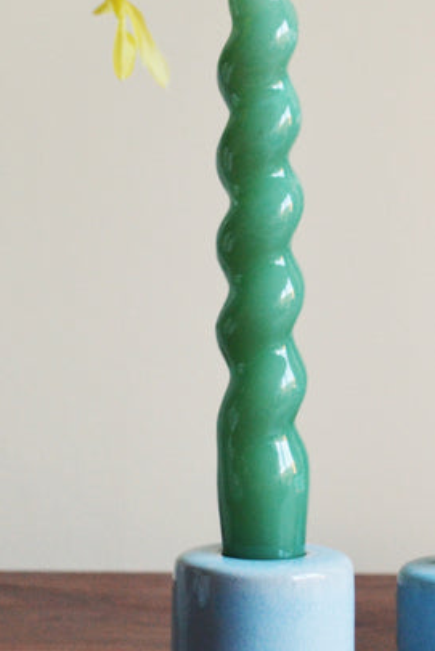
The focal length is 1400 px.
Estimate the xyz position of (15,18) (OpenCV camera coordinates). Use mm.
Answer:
(-155, -235, 1061)

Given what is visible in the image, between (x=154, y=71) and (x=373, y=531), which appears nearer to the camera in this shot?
(x=154, y=71)

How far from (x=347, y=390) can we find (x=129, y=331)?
17cm

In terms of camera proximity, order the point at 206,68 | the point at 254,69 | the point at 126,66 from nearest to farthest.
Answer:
1. the point at 254,69
2. the point at 126,66
3. the point at 206,68

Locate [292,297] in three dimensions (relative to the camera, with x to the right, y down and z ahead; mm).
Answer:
(27, -10, 499)

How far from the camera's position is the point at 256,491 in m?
0.50

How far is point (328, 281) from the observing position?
1.07 meters

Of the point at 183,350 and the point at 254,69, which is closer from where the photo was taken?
the point at 254,69

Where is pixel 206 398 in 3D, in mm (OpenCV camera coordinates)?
(-9, 56, 1090)

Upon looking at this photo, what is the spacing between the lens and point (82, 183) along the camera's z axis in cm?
108

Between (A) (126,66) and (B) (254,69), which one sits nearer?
(B) (254,69)

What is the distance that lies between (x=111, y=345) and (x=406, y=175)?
0.26 metres

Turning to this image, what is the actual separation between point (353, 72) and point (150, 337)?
0.26 meters

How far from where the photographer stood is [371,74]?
3.47ft

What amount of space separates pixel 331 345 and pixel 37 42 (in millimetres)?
324

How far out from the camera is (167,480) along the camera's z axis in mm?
1098

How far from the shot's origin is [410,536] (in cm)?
110

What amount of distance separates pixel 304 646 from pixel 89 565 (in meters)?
0.64

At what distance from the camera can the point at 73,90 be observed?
1070mm

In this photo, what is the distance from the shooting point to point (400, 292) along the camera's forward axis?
3.52 feet

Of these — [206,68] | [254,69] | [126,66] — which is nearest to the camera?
[254,69]

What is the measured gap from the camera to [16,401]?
110cm

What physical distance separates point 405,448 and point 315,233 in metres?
0.18
